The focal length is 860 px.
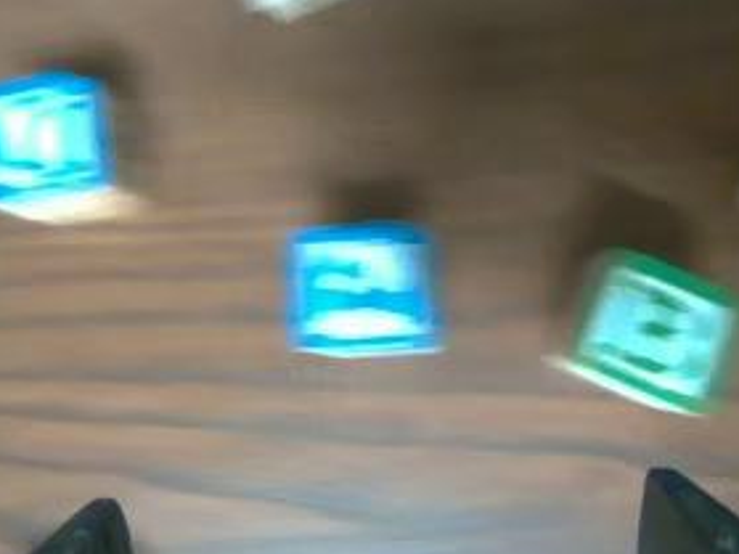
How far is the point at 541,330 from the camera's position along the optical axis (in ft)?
0.762

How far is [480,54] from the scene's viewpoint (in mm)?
242

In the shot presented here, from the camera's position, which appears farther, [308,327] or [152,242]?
[152,242]

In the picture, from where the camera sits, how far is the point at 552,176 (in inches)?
9.31

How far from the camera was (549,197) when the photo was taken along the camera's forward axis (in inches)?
9.28

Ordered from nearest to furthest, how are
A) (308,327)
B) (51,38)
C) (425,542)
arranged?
(308,327) → (425,542) → (51,38)

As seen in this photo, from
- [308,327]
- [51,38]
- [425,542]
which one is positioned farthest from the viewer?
[51,38]

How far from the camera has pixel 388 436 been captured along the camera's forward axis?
23.2 cm

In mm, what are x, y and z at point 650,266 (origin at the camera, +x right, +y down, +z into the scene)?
(66, -3, 202)

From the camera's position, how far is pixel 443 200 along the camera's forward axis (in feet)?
0.780

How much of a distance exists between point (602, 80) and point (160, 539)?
17.5 cm

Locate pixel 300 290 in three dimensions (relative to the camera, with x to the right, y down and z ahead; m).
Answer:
(-0.017, 0.003, 0.208)

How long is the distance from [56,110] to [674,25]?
16.9 centimetres

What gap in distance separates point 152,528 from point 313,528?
0.145 ft

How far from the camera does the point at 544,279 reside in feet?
0.766

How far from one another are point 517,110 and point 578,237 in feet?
0.129

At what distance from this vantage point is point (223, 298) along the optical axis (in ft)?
0.786

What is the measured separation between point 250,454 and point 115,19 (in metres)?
0.132

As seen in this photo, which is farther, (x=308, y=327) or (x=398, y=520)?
(x=398, y=520)

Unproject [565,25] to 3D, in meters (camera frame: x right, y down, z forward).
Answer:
(0.055, -0.071, 0.241)

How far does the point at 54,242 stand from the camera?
24.5 centimetres

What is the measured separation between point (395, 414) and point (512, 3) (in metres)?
0.120
